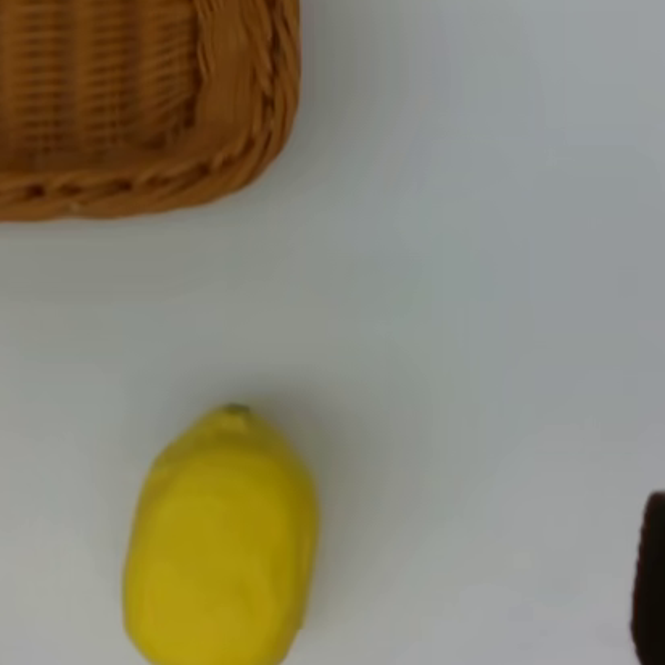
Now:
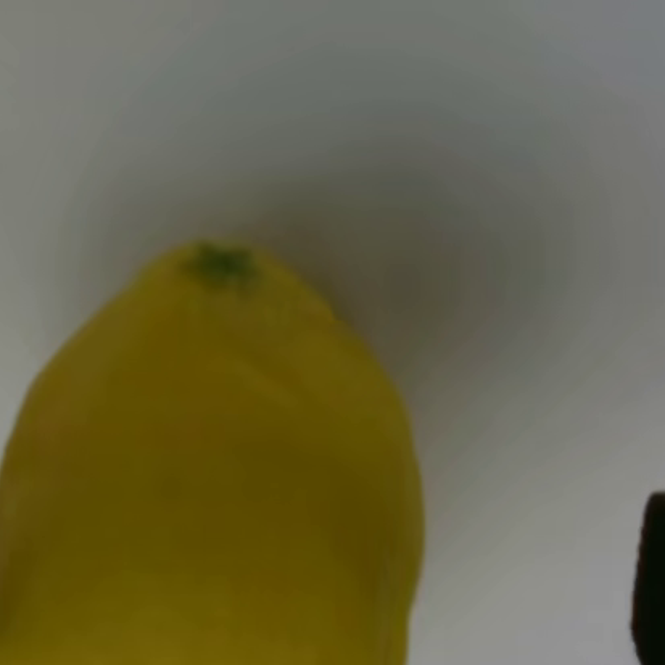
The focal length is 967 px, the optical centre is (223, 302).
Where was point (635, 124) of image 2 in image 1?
[413, 374]
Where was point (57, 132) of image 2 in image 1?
[159, 367]
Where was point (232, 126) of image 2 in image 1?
[238, 367]
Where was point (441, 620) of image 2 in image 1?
[337, 628]
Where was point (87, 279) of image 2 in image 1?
[166, 436]
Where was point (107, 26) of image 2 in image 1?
[186, 323]
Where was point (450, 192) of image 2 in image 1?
[335, 400]
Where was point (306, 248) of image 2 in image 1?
[270, 424]
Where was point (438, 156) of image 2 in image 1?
[329, 384]
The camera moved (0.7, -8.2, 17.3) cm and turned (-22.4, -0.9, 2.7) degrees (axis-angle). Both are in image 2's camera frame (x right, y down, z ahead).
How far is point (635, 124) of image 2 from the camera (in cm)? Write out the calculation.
Match in image 1: (413, 374)
Lens distortion: small
Corrected for the turn = (413, 374) rotated by (22.4, 0.9, -2.7) degrees = (433, -25)
Disparity in x = 433 - 635 = -202 px
Pixels from centre = 433 - 223 = 210 px
Depth = (focal length · move right - pixels from centre · move ahead) / disparity = (967 · 0.7 - 210 · 17.3) / (-202) = (676.9 - 3633) / (-202) = -2956.1 / (-202) = 14.6 cm
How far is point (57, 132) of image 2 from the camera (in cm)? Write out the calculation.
Match in image 1: (159, 367)
Lens distortion: small
Corrected for the turn = (159, 367) rotated by (22.4, 0.9, -2.7) degrees = (165, -19)
Disparity in y = -19 - 132 = -151 px
Pixels from centre = -19 - 302 = -321 px
Depth = (focal length · move down - pixels from centre · move ahead) / disparity = (967 · (-8.2) - (-321) · 17.3) / (-151) = (-7929.4 - (-5553.3)) / (-151) = -2376.1 / (-151) = 15.7 cm
